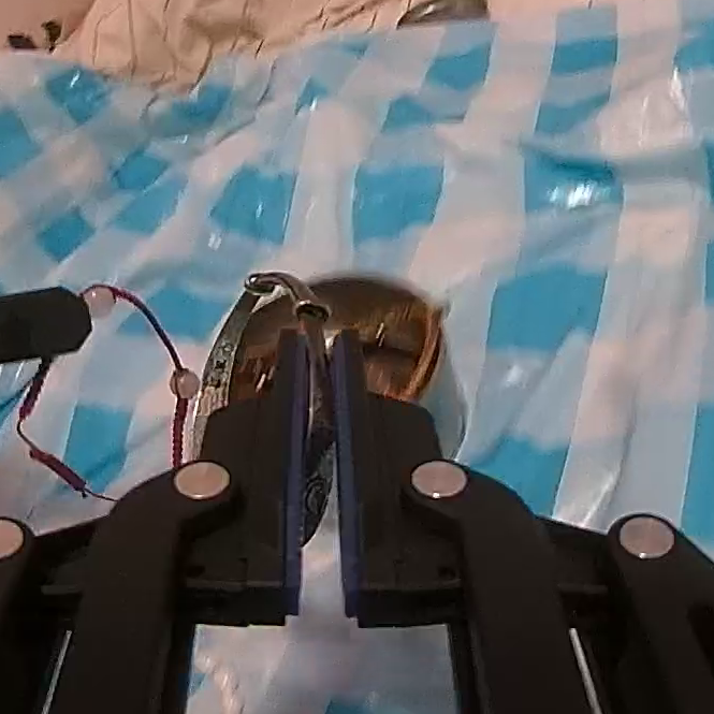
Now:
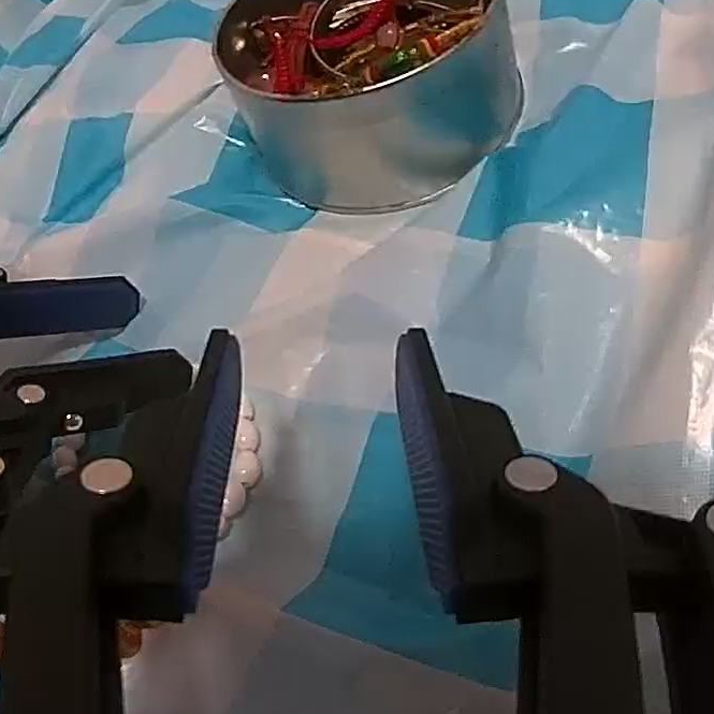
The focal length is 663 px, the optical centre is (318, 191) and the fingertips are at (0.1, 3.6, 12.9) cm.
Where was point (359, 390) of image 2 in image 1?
[315, 677]
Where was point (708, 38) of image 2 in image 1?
[622, 382]
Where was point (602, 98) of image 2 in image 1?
[524, 448]
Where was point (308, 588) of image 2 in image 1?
out of view
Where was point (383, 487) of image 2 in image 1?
out of view
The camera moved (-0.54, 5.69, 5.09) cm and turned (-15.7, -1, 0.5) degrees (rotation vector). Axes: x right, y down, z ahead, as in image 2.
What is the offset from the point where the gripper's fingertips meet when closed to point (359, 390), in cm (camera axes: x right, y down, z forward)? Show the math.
Match in image 1: (315, 677)
Lens distortion: too large to triangulate
Depth: about 15.8 cm
Right of the camera: about 1.0 cm
Down from the camera: about 4.9 cm
From the fingertips = (right, down, depth) - fingertips = (1.0, 4.9, 15.8) - (0.1, 3.6, 12.9) = (0.9, 1.3, 2.9) cm
Between the fingers? no
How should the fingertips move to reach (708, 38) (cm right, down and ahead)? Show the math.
Match in image 1: (622, 382)
Lens distortion: too large to triangulate
Depth: about 18.0 cm
Right of the camera: about 12.4 cm
Down from the camera: about -4.9 cm
From the fingertips = (right, down, depth) - fingertips = (12.4, -4.9, 18.0) - (0.1, 3.6, 12.9) = (12.3, -8.5, 5.1) cm
Between the fingers? no
